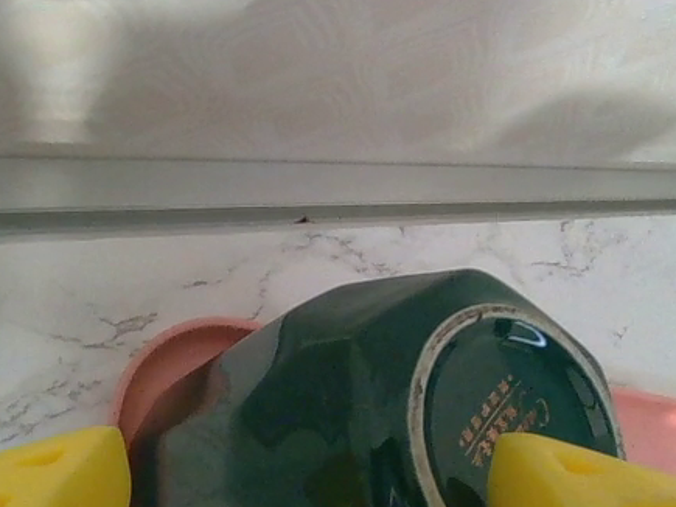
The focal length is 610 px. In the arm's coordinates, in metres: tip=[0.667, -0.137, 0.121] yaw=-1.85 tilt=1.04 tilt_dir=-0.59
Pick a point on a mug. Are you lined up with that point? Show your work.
Mug: pixel (338, 416)
Spot straight below the gripper: (310, 462)
Gap right in the image ≈ 0.002 m
Gap up in the image ≈ 0.007 m
Image right, in the arm's axes = (cos(yaw), sin(yaw)) = (cos(-1.85), sin(-1.85)) = (-0.276, -0.961)
Image up, in the arm's axes = (-sin(yaw), cos(yaw)) = (0.961, -0.276)
Move = gap right × image right + gap up × image up = 0.002 × (-0.276, -0.961) + 0.007 × (0.961, -0.276) = (0.006, -0.004) m
Target = tip + move = (0.667, -0.137) + (0.006, -0.004) = (0.673, -0.141) m
Distance to move = √(0.006² + (-0.004)²) = 0.007 m
Lined up (within 0.02 m)? 0.007 < 0.02, so yes
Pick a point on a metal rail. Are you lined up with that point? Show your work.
Metal rail: pixel (275, 190)
Spot straight below the gripper: (310, 462)
Gap right in the image ≈ 0.039 m (measured in the arm's xy plane; from this camera angle, the point appears left of the landing spot)
Gap up in the image ≈ 0.126 m
Image right, in the arm's axes = (cos(yaw), sin(yaw)) = (cos(-1.85), sin(-1.85)) = (-0.276, -0.961)
Image up, in the arm's axes = (-sin(yaw), cos(yaw)) = (0.961, -0.276)
Move = gap right × image right + gap up × image up = 0.039 × (-0.276, -0.961) + 0.126 × (0.961, -0.276) = (0.110, -0.072) m
Target = tip + move = (0.667, -0.137) + (0.110, -0.072) = (0.777, -0.209) m
Distance to move = √(0.110² + (-0.072)²) = 0.131 m
Lined up (within 0.02 m)? 0.131 ≥ 0.02, so no
